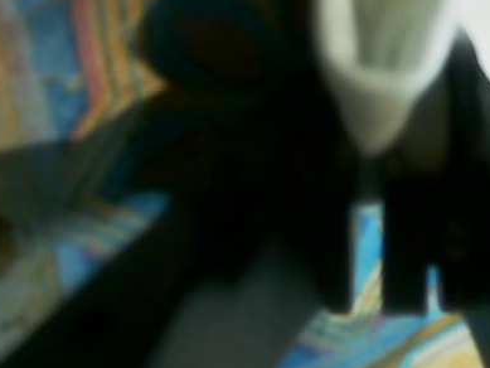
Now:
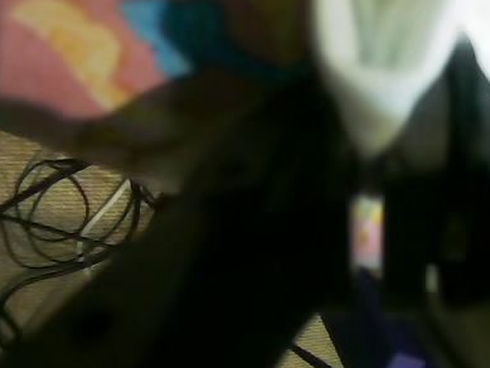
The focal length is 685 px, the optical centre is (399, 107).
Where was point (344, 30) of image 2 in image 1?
moved
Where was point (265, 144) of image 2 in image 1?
on the gripper
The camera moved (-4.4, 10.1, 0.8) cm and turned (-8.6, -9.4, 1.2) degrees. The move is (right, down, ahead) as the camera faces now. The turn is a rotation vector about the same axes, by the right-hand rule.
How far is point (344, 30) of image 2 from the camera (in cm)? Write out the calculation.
In image 1: it moved, so can't triangulate
Depth by eye: about 10.7 cm
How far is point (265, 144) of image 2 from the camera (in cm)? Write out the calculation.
In image 1: it moves with the camera, so can't triangulate
Depth by eye: about 9.1 cm
